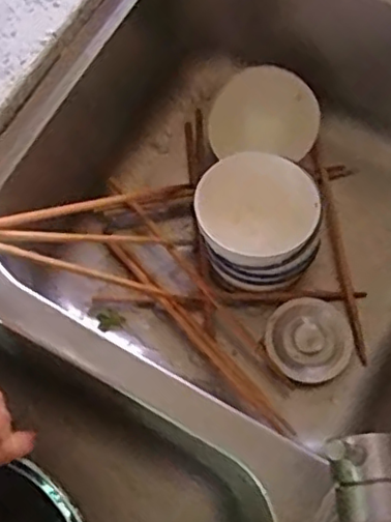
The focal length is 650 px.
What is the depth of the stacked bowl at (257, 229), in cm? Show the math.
Endpoints: (257, 151), (257, 291)
Physical size ≈ 13.5 cm
Apparent size = 291 - 151 = 140 px
Distance from the camera = focal length * physical size / apparent size = 650 * 13.5 / 140 = 62.7 cm
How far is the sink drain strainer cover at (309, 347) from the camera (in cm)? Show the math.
Endpoints: (263, 343), (354, 343)
Physical size ≈ 9.0 cm
Apparent size = 354 - 263 = 91 px
Distance from the camera = focal length * physical size / apparent size = 650 * 9.0 / 91 = 64.3 cm
